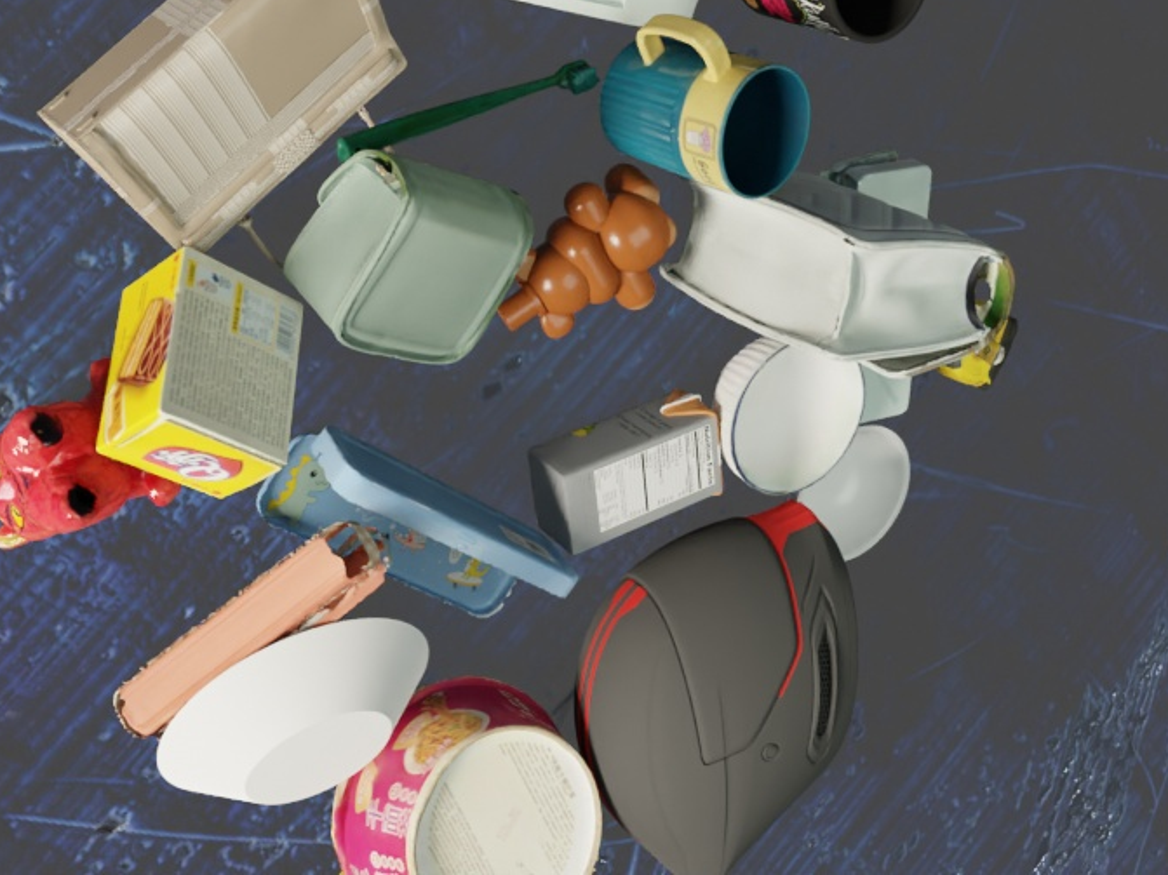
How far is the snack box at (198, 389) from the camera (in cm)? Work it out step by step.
Endpoints: (198, 251), (198, 492)
True size ≈ 13.0 cm
Size in pixels = 492 - 251 = 241 px
Focal length ≈ 1600 px
Distance from the camera = focal length · true size / size in pixels = 1600 · 13.0 / 241 = 86.3 cm
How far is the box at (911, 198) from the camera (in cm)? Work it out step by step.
Endpoints: (861, 156), (901, 415)
True size ≈ 19.0 cm
Size in pixels = √((901 - 861)² + (415 - 156)²) = 262 px
Distance from the camera = focal length · true size / size in pixels = 1600 · 19.0 / 262 = 116.0 cm
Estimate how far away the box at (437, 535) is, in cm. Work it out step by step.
Endpoints: (283, 466), (567, 596)
True size ≈ 19.4 cm
Size in pixels = √((567 - 283)² + (596 - 466)²) = 312 px
Distance from the camera = focal length · true size / size in pixels = 1600 · 19.4 / 312 = 99.5 cm
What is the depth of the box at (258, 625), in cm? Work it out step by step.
Endpoints: (125, 728), (377, 541)
True size ≈ 18.5 cm
Size in pixels = √((377 - 125)² + (728 - 541)²) = 314 px
Distance from the camera = focal length · true size / size in pixels = 1600 · 18.5 / 314 = 94.3 cm
